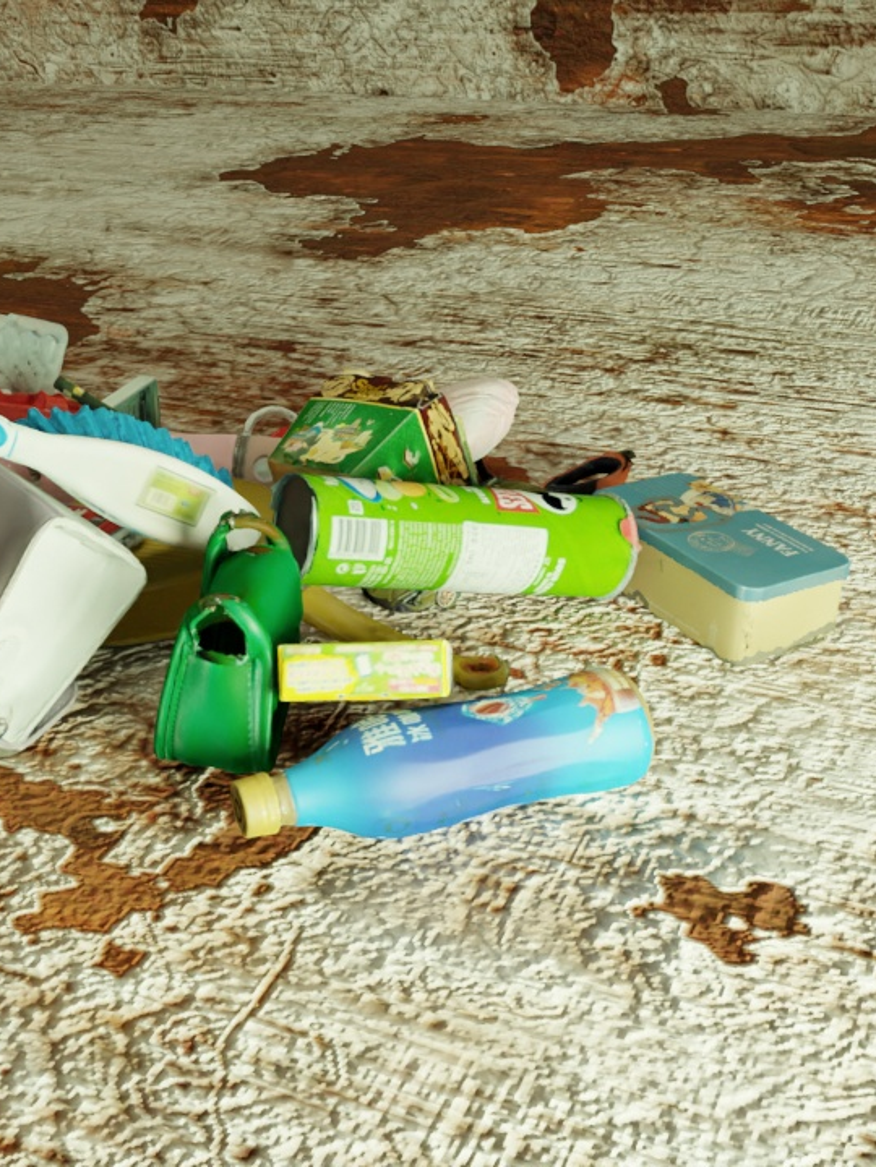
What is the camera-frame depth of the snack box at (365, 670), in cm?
82.0
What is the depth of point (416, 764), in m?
0.733
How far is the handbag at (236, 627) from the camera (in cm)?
83.2
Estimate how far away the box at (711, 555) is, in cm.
96.0
